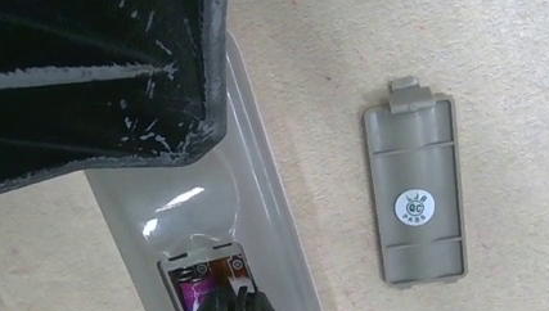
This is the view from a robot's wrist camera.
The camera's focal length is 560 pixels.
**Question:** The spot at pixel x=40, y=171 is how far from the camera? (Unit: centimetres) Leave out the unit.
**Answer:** 8.0

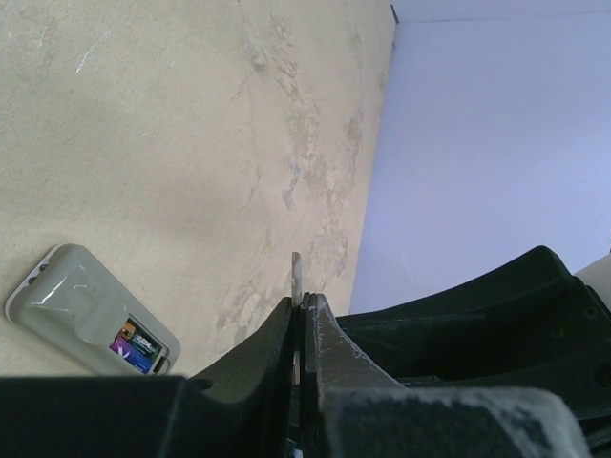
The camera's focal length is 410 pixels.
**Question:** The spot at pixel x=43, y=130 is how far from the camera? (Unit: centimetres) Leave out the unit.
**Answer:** 22.0

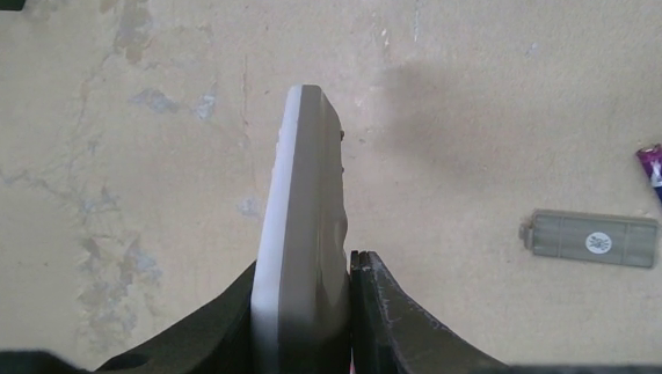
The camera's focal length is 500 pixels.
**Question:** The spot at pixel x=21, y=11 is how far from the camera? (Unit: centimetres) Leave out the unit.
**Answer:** 35.6

